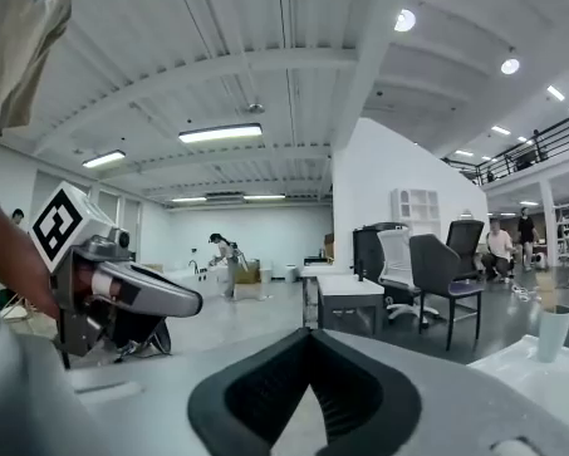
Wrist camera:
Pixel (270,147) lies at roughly 3.2 meters from the camera.
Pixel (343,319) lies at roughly 1.4 meters from the camera.
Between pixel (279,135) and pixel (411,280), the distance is 2.7 meters.
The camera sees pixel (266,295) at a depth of 4.0 meters.
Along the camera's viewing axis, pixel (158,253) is 5.0 meters out.
